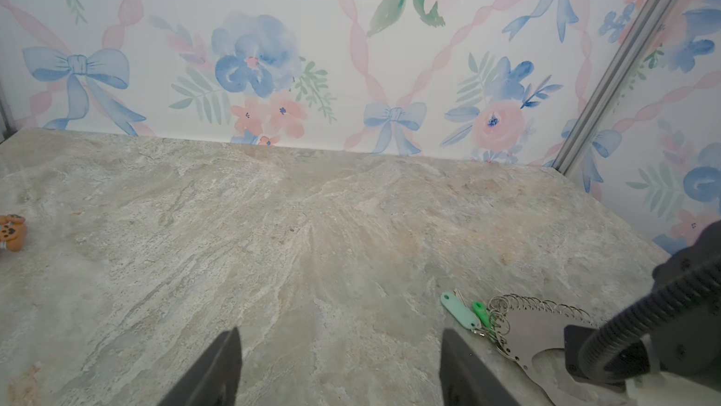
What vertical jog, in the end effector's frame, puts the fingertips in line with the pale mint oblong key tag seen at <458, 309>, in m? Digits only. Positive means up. -0.227
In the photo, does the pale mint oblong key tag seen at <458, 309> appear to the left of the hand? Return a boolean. false
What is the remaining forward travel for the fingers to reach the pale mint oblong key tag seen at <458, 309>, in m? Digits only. 0.198
